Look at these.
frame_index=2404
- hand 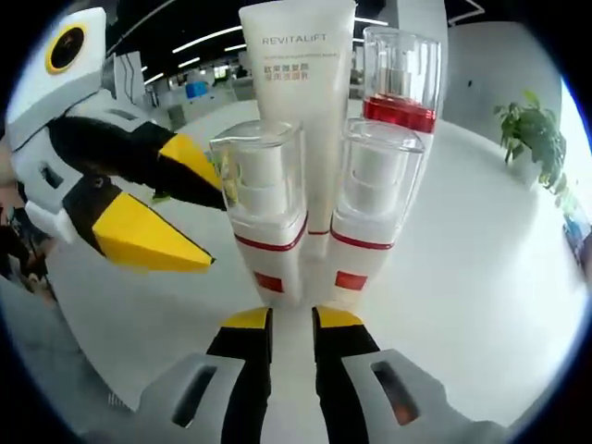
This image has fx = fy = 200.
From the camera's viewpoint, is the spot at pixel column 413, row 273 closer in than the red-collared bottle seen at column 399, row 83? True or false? False.
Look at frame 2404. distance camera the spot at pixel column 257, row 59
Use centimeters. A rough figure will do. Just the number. 7
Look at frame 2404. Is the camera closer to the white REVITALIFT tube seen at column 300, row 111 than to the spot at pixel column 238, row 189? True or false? False.
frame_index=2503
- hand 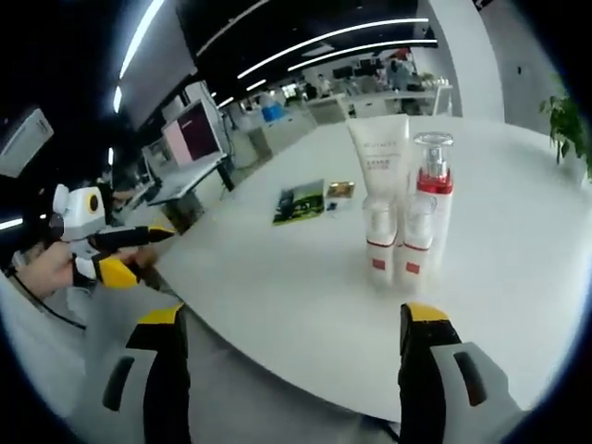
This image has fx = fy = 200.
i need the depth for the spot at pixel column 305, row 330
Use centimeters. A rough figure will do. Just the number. 21
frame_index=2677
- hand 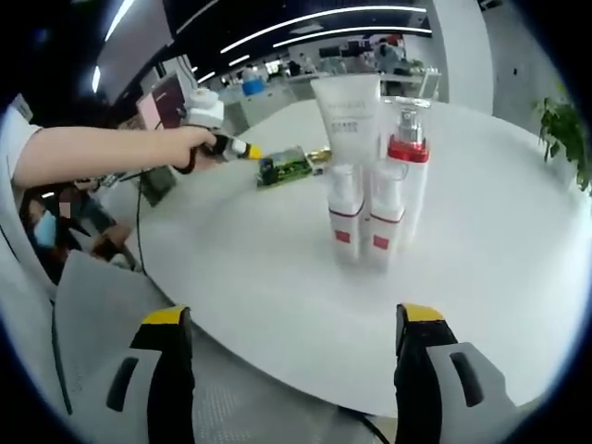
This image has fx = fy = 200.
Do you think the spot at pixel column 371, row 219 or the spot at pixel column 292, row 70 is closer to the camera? spot at pixel column 371, row 219
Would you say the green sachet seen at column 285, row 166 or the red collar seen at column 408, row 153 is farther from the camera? green sachet
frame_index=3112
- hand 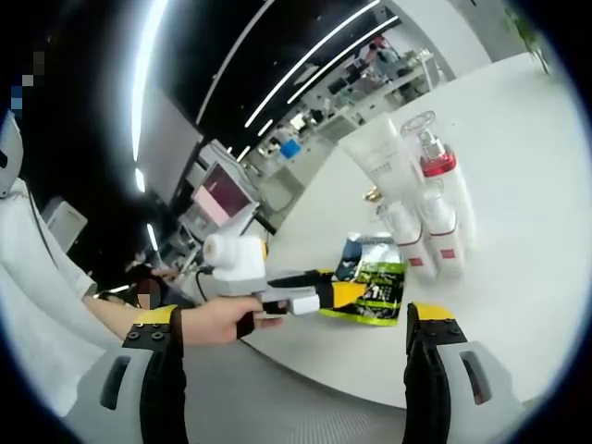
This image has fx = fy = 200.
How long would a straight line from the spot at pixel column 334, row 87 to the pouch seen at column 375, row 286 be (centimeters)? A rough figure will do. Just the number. 498
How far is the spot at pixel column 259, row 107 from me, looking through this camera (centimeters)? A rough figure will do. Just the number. 408
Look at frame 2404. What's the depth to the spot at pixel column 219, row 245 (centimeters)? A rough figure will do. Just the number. 18
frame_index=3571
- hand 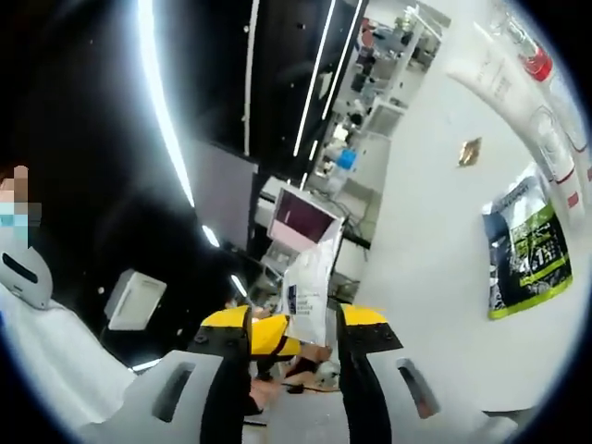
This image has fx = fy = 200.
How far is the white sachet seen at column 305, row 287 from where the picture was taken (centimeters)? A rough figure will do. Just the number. 12
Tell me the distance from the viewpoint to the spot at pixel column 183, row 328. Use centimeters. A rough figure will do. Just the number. 354
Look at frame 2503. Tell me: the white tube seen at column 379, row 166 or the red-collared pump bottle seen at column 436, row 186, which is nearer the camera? red-collared pump bottle
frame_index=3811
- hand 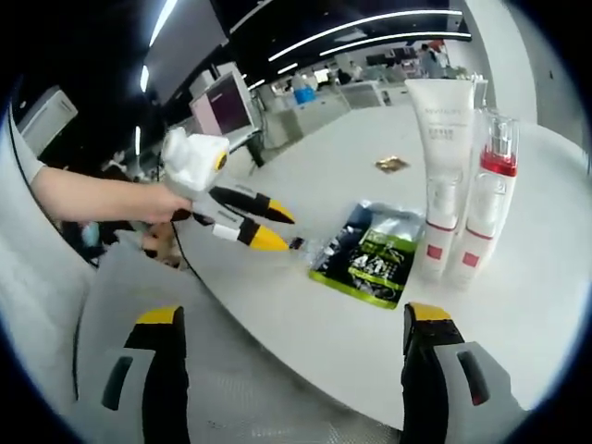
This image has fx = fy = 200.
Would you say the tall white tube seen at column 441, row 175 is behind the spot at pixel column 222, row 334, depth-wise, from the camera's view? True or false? False.
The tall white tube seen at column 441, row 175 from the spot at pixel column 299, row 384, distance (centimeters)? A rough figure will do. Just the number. 22
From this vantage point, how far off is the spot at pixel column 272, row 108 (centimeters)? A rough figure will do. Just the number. 299
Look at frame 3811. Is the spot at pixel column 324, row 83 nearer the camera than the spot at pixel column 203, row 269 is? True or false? False.
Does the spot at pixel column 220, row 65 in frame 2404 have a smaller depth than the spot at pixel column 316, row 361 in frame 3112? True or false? False.
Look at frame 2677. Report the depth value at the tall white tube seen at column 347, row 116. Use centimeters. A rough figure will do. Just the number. 15
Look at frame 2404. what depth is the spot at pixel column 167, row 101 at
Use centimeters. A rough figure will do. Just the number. 227
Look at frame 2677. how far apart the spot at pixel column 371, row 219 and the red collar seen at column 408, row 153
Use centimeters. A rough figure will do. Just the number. 6
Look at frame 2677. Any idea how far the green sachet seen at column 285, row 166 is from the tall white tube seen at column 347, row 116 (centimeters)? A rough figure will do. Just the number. 25
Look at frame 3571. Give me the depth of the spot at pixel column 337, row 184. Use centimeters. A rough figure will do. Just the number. 328
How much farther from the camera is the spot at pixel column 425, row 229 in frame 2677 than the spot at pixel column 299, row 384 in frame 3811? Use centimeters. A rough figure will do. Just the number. 8
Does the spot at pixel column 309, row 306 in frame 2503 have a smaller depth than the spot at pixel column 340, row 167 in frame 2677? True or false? False.
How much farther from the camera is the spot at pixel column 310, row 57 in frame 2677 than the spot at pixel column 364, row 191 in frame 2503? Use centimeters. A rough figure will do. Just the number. 328
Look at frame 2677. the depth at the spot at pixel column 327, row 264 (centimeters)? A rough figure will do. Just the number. 23
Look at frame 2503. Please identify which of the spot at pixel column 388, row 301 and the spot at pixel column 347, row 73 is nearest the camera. spot at pixel column 388, row 301
